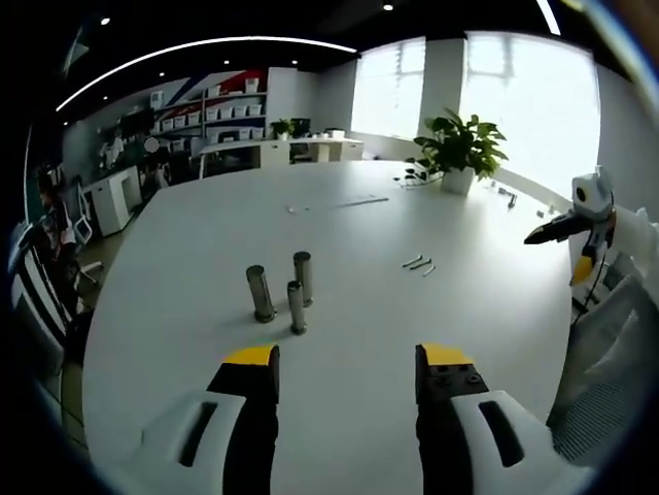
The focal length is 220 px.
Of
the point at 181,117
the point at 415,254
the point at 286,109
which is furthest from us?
the point at 286,109

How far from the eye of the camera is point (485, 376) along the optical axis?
0.173 m

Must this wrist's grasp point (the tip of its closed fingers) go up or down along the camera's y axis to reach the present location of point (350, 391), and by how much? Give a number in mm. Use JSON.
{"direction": "down", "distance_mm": 66}

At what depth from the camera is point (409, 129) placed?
287.9cm

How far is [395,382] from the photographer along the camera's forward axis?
0.583 feet

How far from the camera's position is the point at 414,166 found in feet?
4.120

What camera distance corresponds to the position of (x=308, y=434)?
0.424 ft

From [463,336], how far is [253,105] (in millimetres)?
5615

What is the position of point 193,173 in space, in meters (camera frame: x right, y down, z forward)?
(-2.954, -1.543, 3.338)

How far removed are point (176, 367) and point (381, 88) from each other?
4231 mm

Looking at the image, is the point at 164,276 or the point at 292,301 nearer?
the point at 292,301

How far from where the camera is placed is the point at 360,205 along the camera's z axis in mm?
560

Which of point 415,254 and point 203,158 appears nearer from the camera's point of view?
point 415,254

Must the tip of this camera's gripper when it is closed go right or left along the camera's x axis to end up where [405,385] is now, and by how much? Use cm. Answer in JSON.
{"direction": "right", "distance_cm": 5.5}

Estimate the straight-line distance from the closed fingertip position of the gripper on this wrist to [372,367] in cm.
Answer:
9.7

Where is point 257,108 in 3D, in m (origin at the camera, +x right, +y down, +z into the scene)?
(-2.015, -3.376, 4.040)

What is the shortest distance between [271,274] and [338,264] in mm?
102

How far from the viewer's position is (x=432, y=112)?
2327 mm

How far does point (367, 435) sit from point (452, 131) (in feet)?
3.255

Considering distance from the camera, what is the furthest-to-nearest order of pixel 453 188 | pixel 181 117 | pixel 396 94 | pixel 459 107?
pixel 181 117, pixel 396 94, pixel 459 107, pixel 453 188

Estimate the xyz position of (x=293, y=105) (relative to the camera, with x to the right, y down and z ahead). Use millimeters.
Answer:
(-1256, -3711, 4527)

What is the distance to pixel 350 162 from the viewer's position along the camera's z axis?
114.7 cm

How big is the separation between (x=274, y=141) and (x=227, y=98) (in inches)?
113.85

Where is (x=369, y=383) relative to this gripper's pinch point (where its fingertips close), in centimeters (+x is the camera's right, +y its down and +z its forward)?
(2.0, 6.3, 6.1)

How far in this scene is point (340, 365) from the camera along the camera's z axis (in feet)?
0.628

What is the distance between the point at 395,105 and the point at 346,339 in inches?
148.64

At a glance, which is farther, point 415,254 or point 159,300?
point 415,254
